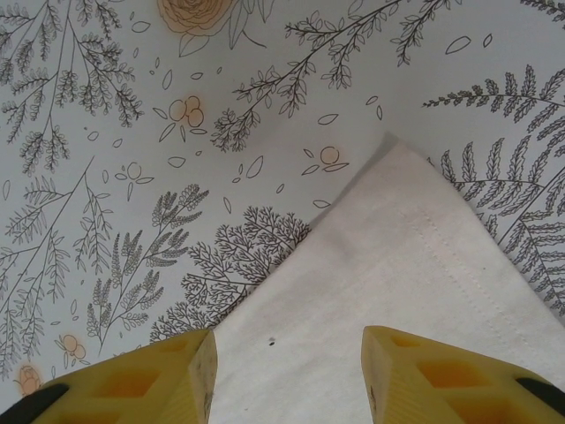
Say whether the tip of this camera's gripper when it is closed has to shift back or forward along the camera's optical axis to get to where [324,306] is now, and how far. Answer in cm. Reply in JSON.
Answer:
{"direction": "forward", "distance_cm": 5.1}

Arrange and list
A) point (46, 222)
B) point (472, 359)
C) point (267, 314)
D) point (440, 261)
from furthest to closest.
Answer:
point (46, 222) > point (267, 314) > point (440, 261) > point (472, 359)

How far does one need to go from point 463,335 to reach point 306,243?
0.228 ft

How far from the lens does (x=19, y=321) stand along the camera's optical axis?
0.199 m

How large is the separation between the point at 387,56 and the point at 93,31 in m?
0.138

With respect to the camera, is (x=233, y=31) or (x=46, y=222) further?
(x=46, y=222)

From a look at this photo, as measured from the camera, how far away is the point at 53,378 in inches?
7.73

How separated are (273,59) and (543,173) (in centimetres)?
10.8

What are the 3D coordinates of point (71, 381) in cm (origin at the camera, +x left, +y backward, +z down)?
(4.1, -6.5, 3.2)

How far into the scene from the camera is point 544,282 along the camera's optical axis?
0.120m

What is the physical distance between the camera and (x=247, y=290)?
0.506 feet

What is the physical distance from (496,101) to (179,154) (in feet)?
0.419

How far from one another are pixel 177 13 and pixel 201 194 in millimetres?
80

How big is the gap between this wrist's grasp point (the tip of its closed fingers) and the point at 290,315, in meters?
0.057

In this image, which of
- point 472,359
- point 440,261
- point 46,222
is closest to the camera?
point 472,359

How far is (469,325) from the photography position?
12.9 centimetres

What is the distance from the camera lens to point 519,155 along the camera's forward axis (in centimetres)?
11.8

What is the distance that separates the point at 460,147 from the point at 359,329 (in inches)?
3.17

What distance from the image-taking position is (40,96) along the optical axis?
0.176 meters

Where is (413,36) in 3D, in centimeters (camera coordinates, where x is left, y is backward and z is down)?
(-4.7, -12.4, -6.3)

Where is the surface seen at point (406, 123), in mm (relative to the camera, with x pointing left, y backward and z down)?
(-45, -128, -33)

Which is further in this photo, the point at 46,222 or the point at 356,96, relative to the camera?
the point at 46,222

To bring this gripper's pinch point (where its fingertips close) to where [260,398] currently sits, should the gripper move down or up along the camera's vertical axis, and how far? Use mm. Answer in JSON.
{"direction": "down", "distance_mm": 51}

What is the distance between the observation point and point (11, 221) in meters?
0.192

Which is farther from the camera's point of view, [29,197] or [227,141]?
[29,197]

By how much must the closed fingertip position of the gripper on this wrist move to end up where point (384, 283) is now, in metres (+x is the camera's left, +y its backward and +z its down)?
(-0.038, -0.043, -0.007)

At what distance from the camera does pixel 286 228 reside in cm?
14.6
